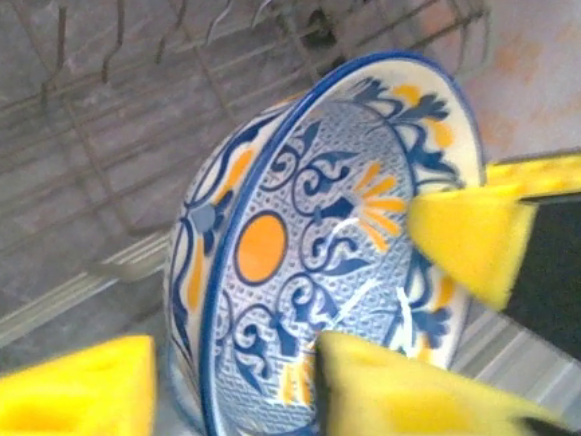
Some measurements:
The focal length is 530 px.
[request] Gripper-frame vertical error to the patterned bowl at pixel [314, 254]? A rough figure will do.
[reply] 4 centimeters down
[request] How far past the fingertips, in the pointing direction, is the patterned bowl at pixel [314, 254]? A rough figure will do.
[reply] 8 centimeters
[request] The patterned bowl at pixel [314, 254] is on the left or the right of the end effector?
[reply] right
